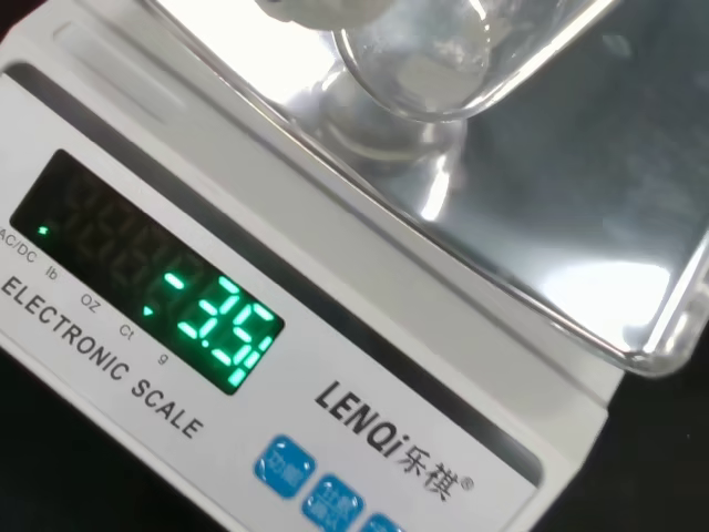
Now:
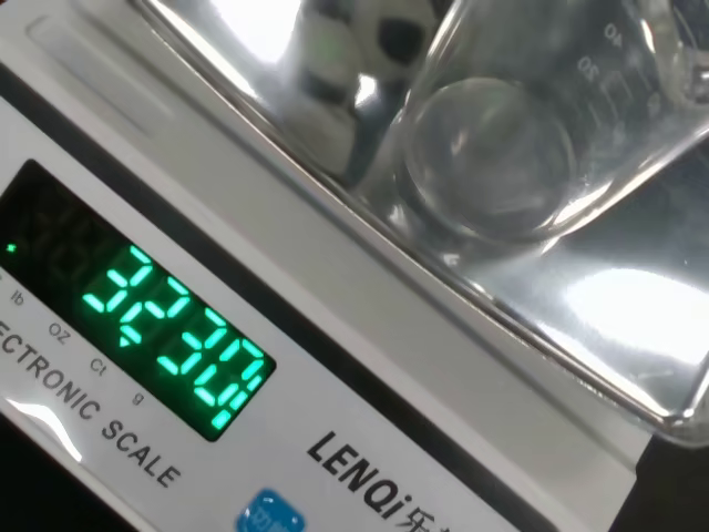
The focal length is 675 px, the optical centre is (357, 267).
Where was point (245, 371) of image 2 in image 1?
[256, 333]
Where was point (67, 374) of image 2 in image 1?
[98, 340]
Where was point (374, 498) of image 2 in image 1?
[376, 438]
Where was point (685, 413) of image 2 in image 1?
[645, 349]
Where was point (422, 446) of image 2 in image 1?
[417, 391]
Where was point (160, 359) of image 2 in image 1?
[180, 325]
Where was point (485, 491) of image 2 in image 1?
[474, 429]
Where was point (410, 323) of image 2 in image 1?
[403, 283]
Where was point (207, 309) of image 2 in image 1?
[222, 279]
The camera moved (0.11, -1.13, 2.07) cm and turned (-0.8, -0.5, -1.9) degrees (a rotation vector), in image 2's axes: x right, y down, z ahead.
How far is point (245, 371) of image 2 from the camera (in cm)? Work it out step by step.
In image 1: (256, 333)
Lens distortion: small
Without the rotation = (256, 333) rotated by (0.8, 0.5, 1.9) degrees = (260, 320)
Disparity in y = 320 - 371 = -51 px
Pixels from centre = 320 - 267 = 53 px
Depth = (focal length * move down - pixels from centre * move ahead) / disparity = (675 * (-1.13) - 53 * 2.07) / (-51) = (-762.75 - 109.71) / (-51) = -872.46 / (-51) = 17.1 cm
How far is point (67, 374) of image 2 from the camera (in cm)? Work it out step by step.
In image 1: (98, 340)
Lens distortion: small
Without the rotation = (98, 340) rotated by (0.8, 0.5, 1.9) degrees = (103, 322)
Disparity in y = 322 - 374 = -52 px
Pixels from centre = 322 - 267 = 55 px
Depth = (focal length * move down - pixels from centre * move ahead) / disparity = (675 * (-1.13) - 55 * 2.07) / (-52) = (-762.75 - 113.85) / (-52) = -876.6 / (-52) = 16.9 cm
